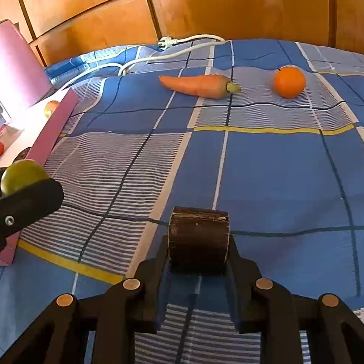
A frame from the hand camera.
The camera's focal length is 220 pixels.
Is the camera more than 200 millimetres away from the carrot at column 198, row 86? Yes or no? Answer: Yes
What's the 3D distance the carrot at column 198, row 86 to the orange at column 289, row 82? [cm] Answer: About 10.8 centimetres apart.
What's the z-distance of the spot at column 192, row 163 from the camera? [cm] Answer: Maybe 18.5 centimetres.
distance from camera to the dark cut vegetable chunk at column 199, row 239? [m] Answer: 0.098 metres, roughly.
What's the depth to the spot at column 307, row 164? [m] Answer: About 0.157 metres.
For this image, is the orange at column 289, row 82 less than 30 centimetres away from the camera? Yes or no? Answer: Yes
